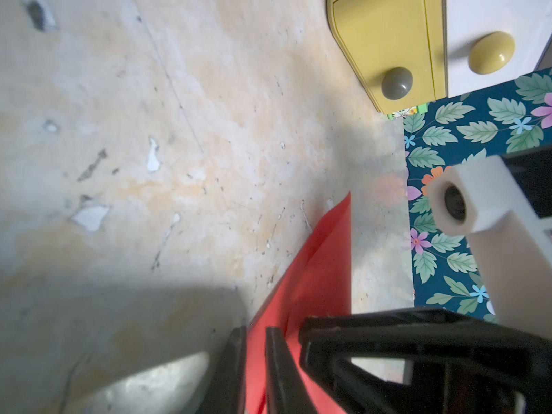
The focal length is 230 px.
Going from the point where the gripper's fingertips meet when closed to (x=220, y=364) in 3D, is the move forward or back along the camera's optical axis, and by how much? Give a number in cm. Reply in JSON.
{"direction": "back", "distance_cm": 2.4}

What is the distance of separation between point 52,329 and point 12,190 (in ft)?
0.100

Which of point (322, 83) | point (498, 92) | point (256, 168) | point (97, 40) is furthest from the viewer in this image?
point (498, 92)

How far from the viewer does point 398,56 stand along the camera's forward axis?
23.0 centimetres

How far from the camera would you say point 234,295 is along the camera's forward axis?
0.094m

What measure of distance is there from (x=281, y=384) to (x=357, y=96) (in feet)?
0.871

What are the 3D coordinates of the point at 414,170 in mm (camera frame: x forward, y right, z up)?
(625, 358, 89)

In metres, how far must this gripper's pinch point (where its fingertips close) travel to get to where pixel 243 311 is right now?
0.012

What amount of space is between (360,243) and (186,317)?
0.616ft

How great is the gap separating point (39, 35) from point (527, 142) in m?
0.750

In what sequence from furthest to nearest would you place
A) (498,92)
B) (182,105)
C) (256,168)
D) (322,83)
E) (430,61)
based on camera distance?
(498,92) > (430,61) > (322,83) > (256,168) > (182,105)

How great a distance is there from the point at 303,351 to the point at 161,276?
0.251 ft

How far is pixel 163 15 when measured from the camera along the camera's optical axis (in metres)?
0.075

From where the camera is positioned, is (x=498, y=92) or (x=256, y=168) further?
(x=498, y=92)

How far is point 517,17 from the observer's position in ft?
0.635

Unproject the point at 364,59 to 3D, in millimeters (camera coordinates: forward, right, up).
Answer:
(234, 87, 136)

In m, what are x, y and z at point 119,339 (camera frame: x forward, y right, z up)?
(0.060, -0.043, -0.034)

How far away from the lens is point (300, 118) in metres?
0.149

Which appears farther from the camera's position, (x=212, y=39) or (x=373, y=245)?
(x=373, y=245)

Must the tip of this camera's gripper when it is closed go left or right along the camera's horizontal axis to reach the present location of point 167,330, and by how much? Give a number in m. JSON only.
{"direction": "left", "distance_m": 0.028}

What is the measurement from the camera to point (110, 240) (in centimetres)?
6.0

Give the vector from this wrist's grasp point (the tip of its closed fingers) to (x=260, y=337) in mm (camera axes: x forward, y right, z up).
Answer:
(8, -1, -4)

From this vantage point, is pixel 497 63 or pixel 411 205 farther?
pixel 411 205

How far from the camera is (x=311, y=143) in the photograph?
0.523 ft

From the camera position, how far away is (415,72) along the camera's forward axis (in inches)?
9.85

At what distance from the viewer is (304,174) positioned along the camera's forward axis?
0.487 ft

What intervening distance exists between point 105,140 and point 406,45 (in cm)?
25.7
